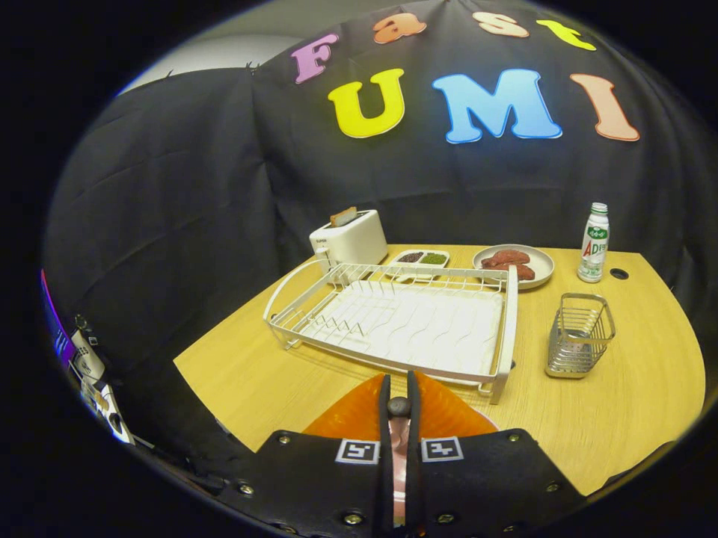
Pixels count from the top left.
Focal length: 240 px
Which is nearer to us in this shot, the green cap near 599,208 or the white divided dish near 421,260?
the green cap
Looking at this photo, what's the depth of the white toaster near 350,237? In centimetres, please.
56.9 cm
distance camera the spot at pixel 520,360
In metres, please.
0.255 m
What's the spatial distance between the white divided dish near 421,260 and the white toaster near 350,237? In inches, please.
8.0 in
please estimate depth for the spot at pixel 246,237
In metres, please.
0.906 m
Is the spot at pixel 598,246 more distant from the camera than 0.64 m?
no
